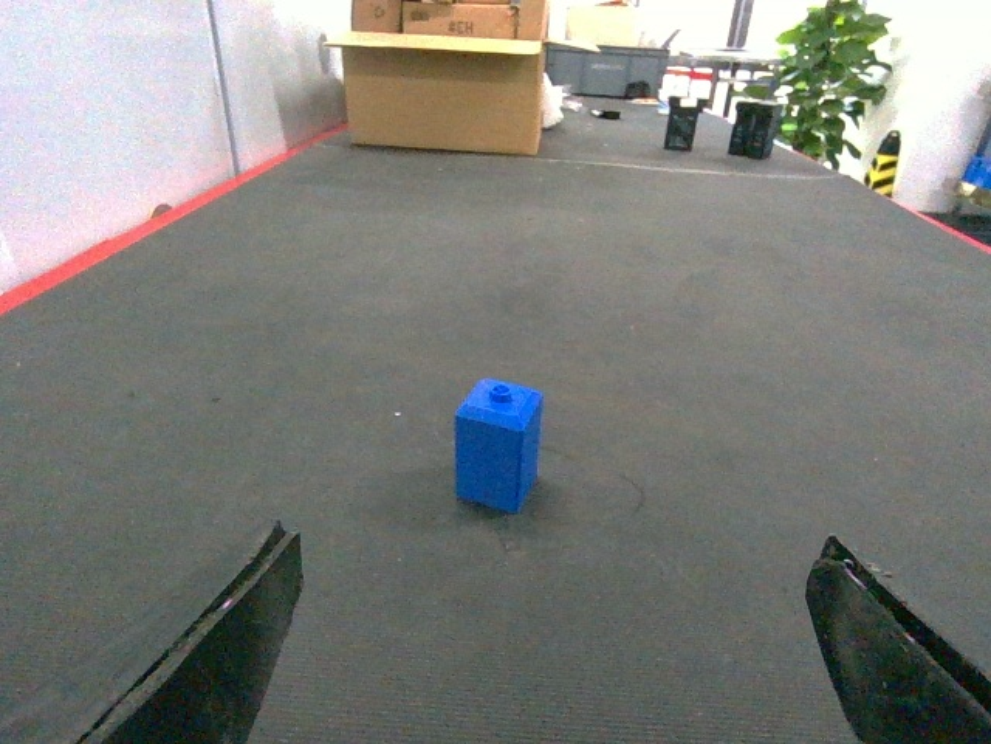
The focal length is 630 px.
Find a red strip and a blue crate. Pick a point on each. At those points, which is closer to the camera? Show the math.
Red strip: at (101, 251), depth ≈ 79.3 cm
Blue crate: at (497, 422), depth ≈ 36.9 cm
Depths: 36.9 < 79.3
Answer: blue crate
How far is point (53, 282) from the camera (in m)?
0.70
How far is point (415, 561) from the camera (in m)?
0.36
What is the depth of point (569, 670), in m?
0.31
